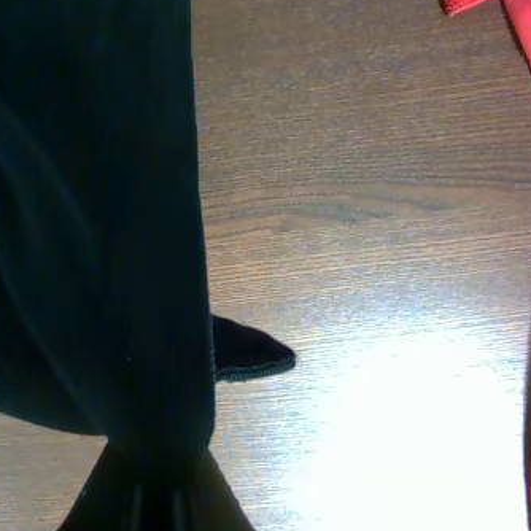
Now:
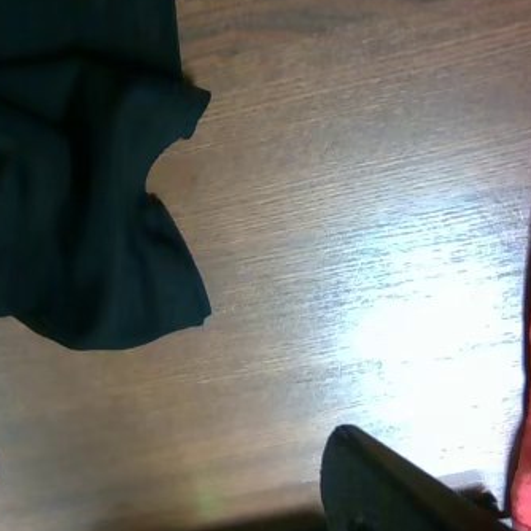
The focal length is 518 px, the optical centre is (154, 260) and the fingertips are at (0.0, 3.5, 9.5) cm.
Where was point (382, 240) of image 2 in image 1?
[396, 393]
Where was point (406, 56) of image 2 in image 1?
[418, 247]
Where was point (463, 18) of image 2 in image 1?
[461, 224]
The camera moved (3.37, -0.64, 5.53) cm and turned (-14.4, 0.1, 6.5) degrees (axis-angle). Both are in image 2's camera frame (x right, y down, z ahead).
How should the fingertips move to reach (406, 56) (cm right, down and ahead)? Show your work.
Match in image 1: (418, 247)
Lens distortion: small
With the camera's turn undone = (418, 247) rotated by (14.4, -0.1, -6.5) degrees = (418, 82)
Parallax in y = 82 - 56 = 26 px
Pixels from centre = 82 - 260 = -178 px
Depth = (focal length * move down - pixels from centre * move ahead) / parallax = (518 * (-0.64) - (-178) * 5.53) / 26 = (-331.52 - (-984.34)) / 26 = 652.82 / 26 = 25.1 cm
Right of the camera = (x - centre x) * depth / focal length = (406 - 154) * 25.1 / 518 = 12.2 cm
Down from the camera = (y - centre y) * depth / focal length = (56 - 260) * 25.1 / 518 = -9.9 cm
Offset = (right, down, depth) - fingertips = (12.2, -9.9, 25.1) - (0.0, 3.5, 9.5) = (12.2, -13.4, 15.6) cm
Is that point where the fingertips would close? no
